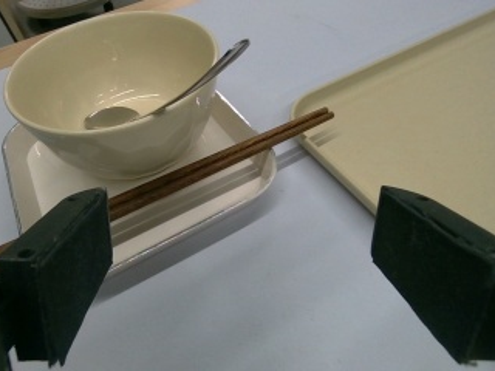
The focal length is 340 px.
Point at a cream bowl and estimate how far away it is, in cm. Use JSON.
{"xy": [124, 59], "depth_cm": 23.9}
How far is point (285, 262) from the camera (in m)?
0.180
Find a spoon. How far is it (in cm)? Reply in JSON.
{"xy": [115, 115], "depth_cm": 23.9}
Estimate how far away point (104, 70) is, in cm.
23.8
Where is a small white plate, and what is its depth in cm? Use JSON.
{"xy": [44, 180], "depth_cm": 22.8}
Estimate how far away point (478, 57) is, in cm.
26.8
